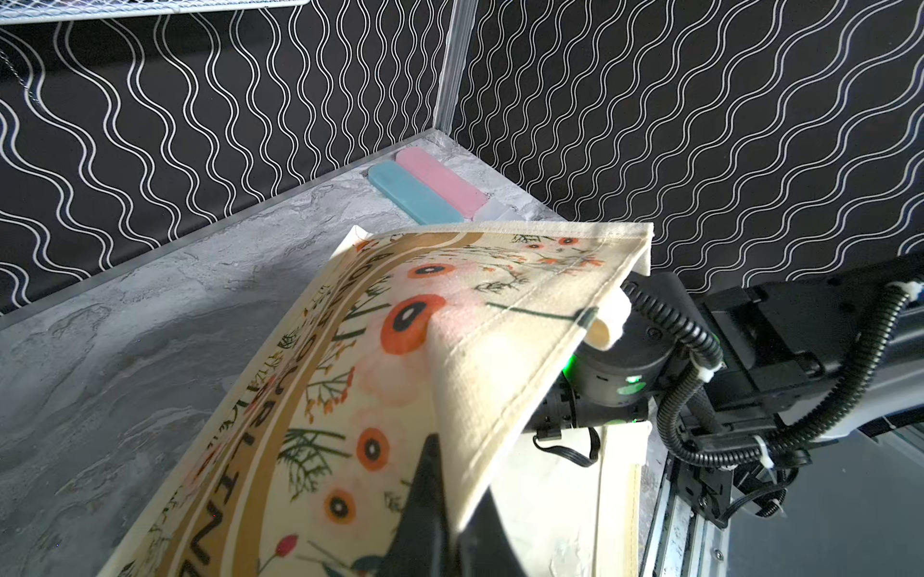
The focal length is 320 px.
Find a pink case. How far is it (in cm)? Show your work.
Location: (467, 199)
Endpoints: (404, 149), (478, 208)
Size in the image = √((478 − 404)² + (208 − 149)²) = 95 px
Real size ≈ 21.2 cm
Distance = focal length × real size / size in the image = 320 × 21.2 / 95 = 71.4 cm
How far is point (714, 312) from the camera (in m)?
0.182
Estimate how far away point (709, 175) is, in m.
0.551
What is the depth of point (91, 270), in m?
0.430
